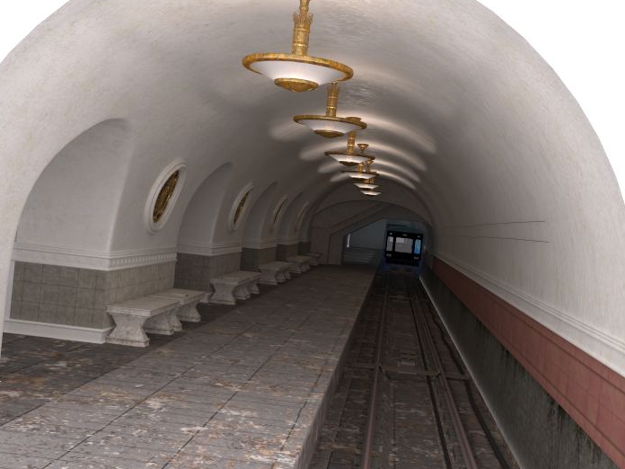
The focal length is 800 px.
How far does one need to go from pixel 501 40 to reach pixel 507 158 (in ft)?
11.5

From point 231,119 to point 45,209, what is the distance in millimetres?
3304

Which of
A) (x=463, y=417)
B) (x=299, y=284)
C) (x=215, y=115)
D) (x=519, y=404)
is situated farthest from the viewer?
(x=299, y=284)

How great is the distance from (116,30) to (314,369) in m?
5.08

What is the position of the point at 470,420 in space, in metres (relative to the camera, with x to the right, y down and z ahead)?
(2.55, 2.99, 12.74)

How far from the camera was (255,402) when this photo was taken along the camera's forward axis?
8152 mm

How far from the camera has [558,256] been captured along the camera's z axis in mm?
8509

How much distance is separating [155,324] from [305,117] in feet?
13.0

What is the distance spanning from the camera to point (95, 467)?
571 centimetres

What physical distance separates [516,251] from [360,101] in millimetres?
3825

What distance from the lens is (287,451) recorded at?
6559 mm

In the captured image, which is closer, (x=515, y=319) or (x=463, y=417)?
(x=515, y=319)

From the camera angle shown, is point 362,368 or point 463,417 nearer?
point 463,417

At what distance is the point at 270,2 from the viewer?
770 centimetres

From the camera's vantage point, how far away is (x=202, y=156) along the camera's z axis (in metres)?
13.1

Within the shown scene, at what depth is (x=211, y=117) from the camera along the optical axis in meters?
11.7

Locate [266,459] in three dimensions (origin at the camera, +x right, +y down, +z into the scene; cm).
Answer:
(-36, 177, 628)

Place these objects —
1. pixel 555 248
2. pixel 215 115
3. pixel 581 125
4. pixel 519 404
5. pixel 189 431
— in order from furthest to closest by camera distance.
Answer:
pixel 215 115 → pixel 519 404 → pixel 555 248 → pixel 189 431 → pixel 581 125

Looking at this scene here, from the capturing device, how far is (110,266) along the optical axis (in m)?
10.7

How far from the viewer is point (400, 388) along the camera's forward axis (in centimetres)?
1540

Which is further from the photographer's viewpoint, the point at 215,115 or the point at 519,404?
the point at 215,115

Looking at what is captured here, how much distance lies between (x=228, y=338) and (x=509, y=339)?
4.22 meters

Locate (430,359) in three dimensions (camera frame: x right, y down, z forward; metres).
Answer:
(2.72, 2.89, 18.31)
